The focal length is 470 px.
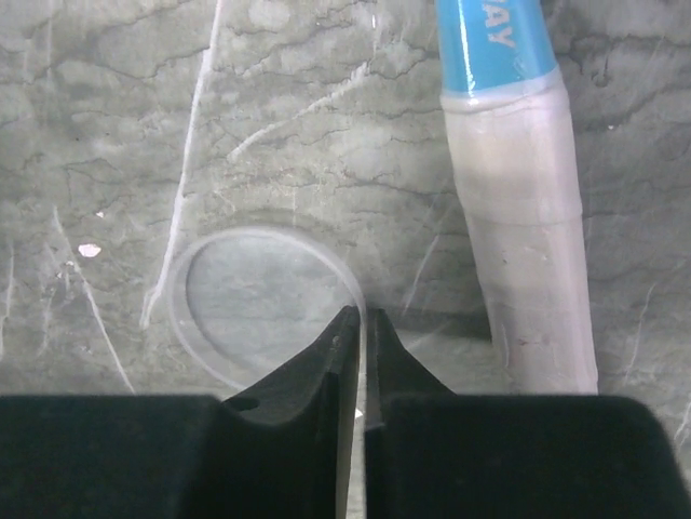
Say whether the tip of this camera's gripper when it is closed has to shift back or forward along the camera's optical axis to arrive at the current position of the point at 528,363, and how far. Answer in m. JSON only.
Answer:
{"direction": "back", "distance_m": 0.034}

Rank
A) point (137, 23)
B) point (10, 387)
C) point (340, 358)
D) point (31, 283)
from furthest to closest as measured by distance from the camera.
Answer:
point (10, 387)
point (31, 283)
point (137, 23)
point (340, 358)

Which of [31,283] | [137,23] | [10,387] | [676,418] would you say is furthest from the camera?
[10,387]

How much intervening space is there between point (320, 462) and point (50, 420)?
44 millimetres

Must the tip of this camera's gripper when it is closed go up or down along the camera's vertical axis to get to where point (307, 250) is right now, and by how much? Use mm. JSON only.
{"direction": "up", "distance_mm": 21}

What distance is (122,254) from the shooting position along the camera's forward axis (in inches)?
6.28

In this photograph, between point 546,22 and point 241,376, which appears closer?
point 546,22

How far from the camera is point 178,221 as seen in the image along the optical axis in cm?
14.9

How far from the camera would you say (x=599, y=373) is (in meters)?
0.148

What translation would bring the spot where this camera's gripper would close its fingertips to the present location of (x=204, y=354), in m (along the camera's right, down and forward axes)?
(-0.057, 0.017, 0.026)

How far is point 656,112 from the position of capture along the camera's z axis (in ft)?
0.356

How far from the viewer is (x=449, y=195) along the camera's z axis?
129mm

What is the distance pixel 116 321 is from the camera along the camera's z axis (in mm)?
175

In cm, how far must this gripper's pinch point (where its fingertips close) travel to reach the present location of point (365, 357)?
1.4

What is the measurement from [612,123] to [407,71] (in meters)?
0.053

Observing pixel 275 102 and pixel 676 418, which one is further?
pixel 676 418

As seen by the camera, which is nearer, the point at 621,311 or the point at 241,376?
the point at 621,311

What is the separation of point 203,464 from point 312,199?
0.350 ft

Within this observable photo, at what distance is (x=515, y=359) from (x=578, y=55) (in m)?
0.075

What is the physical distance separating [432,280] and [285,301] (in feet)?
0.161

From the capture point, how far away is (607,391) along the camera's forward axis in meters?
0.151

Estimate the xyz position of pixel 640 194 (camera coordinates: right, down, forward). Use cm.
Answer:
(7.9, -1.7, 11.9)

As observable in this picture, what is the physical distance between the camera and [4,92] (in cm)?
13.9

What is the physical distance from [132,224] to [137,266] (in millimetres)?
16

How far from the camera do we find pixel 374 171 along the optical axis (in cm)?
13.0

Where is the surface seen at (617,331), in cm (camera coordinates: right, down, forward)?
(8.5, 2.2, 14.0)

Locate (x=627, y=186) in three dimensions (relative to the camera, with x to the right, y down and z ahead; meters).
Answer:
(0.075, -0.019, 0.118)
